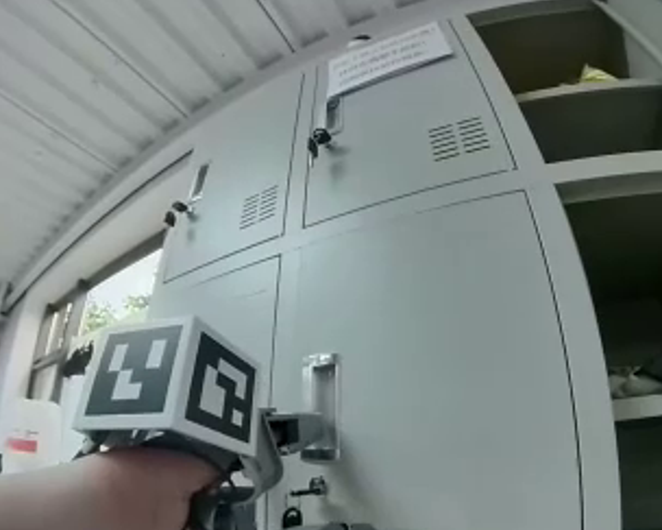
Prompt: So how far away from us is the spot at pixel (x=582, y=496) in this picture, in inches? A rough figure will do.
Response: About 6in.

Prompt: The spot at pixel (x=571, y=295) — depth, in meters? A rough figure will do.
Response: About 0.24m from the camera.

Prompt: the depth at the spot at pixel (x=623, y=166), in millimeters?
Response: Its depth is about 277mm.

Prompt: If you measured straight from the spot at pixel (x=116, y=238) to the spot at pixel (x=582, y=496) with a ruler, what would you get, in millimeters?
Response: Straight line: 2825mm.

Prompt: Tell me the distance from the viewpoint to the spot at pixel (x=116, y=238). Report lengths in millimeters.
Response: Approximately 2312mm.

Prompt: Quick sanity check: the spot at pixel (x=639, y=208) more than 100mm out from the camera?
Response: yep

